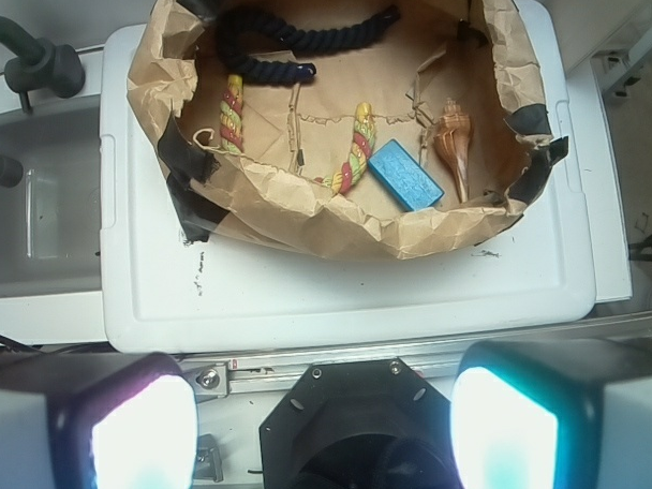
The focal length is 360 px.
<question>Work out how far the seashell @ (454, 143) is from the camera's viewpoint. I need it in centimeters. Tell me briefly.</question>
<answer>I'd estimate 28.0 cm.</answer>
<question>Work out how far the blue block @ (405, 175) is from the camera's viewpoint. I need it in centimeters. Tell me briefly.</question>
<answer>I'd estimate 28.1 cm.</answer>
<question>Work out how far the point at (283, 312) is from the camera's viewpoint. I need it in centimeters. Tell me briefly.</question>
<answer>I'd estimate 29.5 cm.</answer>
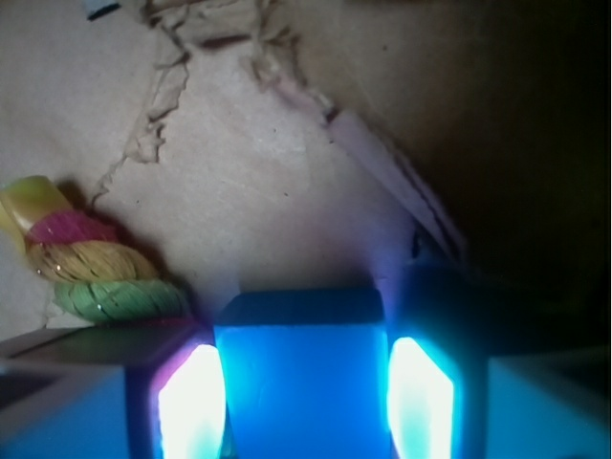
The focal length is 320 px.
<question>Work out how far the point at (135, 116) is from the camera's viewpoint. I need it in centimeters. Tell me briefly.</question>
<answer>I'd estimate 8.2 cm.</answer>
<question>Work out how far the point at (543, 252) is from the camera's viewpoint. I need it in centimeters. Tell me briefly.</question>
<answer>I'd estimate 7.8 cm.</answer>
<question>Work out how far the point at (339, 229) is from the camera's viewpoint. I need it in centimeters. Tell me briefly.</question>
<answer>I'd estimate 8.3 cm.</answer>
